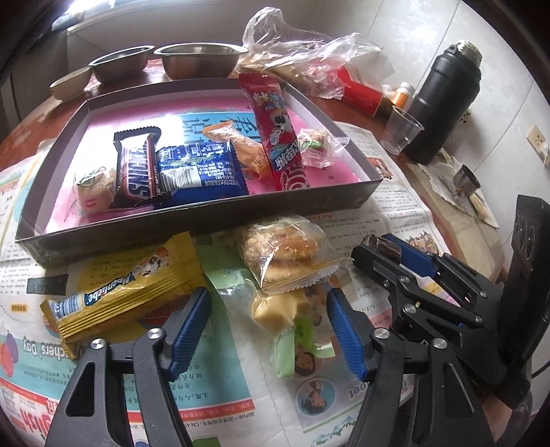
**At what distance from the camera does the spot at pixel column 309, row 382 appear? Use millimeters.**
108

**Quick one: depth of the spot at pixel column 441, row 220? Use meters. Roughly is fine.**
0.25

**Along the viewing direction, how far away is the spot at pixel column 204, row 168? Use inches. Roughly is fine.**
5

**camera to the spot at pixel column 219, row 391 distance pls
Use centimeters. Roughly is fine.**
9

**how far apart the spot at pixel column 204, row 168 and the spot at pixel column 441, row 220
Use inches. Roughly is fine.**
13

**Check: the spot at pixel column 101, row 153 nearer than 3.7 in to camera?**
no

